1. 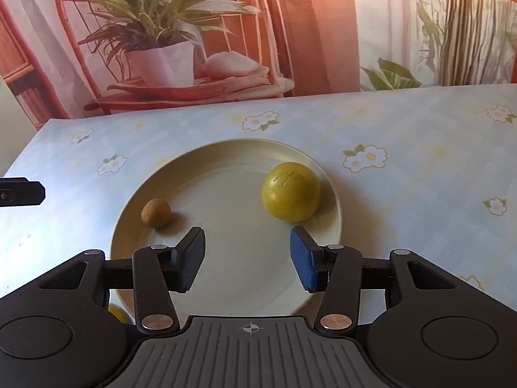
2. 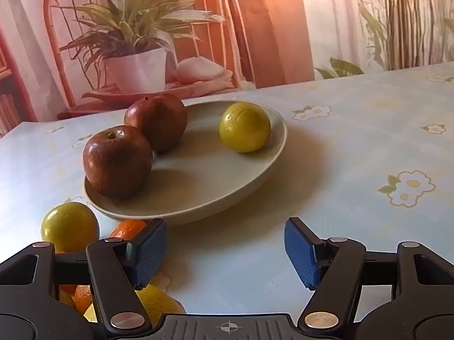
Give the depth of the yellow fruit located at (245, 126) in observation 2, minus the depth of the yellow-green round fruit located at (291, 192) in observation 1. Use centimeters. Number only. 7.8
